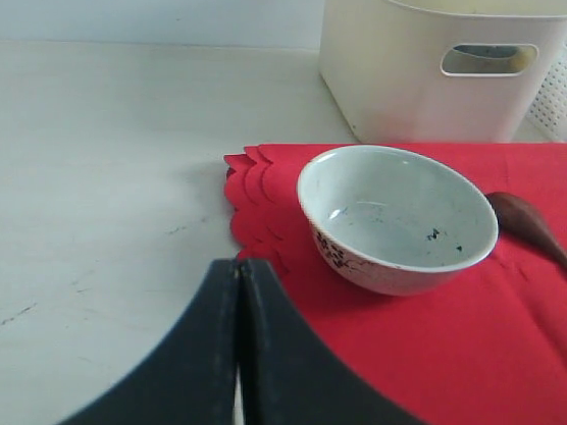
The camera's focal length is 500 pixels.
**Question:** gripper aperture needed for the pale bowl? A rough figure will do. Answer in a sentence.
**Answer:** I'd estimate 109 mm.

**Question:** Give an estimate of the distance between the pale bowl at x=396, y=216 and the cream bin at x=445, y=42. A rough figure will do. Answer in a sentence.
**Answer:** My estimate is 138 mm.

